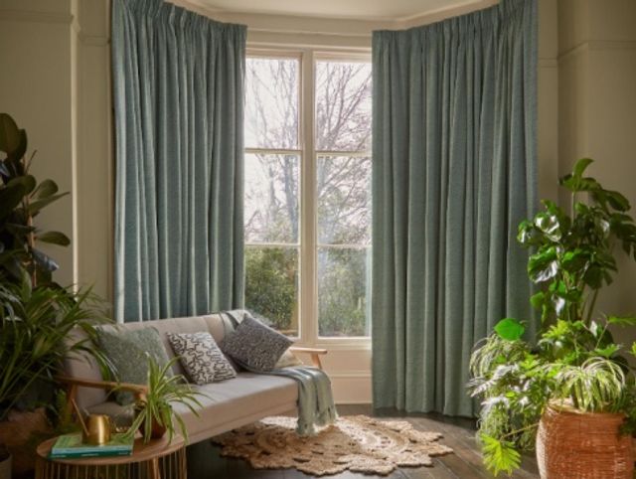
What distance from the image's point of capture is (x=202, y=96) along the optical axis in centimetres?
509

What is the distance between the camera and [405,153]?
537 centimetres

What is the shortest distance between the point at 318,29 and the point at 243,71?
0.68 m

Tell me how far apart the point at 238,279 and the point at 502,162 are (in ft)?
6.55

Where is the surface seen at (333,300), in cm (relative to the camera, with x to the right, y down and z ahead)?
(12, 47, 565)

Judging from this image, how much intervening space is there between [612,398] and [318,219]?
274 centimetres

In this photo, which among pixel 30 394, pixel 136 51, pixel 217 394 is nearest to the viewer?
pixel 30 394

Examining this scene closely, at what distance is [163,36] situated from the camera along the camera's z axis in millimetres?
4898

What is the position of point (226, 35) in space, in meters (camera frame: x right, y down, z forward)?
(-0.66, -1.46, 5.23)

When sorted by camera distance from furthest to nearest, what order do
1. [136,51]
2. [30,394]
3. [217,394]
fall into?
[136,51] → [217,394] → [30,394]

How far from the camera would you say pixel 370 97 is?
5.65m

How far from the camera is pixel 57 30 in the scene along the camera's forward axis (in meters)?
4.15

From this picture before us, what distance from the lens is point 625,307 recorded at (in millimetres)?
4453

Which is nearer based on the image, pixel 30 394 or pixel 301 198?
pixel 30 394

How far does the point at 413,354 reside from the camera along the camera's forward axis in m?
5.29

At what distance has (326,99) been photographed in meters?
5.63

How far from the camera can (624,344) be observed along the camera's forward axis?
441cm

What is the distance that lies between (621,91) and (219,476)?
328cm

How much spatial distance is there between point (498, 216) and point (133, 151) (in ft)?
7.95

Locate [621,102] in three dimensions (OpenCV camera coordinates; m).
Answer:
(1.87, -0.84, 4.51)

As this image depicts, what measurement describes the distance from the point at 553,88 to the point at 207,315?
9.01 feet

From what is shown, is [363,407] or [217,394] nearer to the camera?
[217,394]
